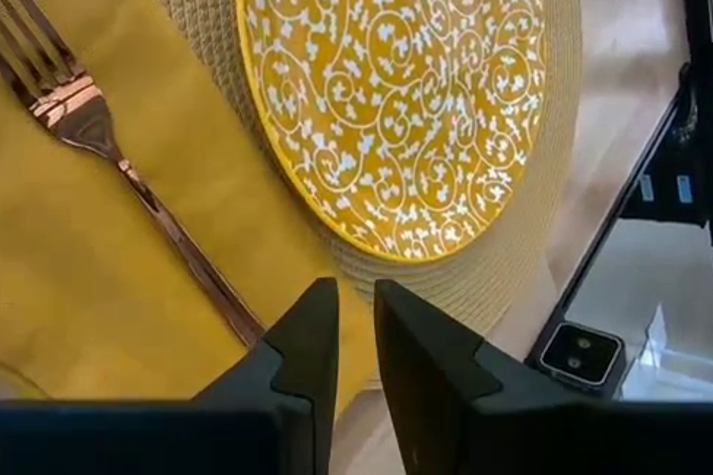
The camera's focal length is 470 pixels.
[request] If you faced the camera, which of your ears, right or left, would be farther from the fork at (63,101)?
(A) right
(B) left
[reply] (B)
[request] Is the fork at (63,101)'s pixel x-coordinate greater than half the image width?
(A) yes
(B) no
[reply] (B)
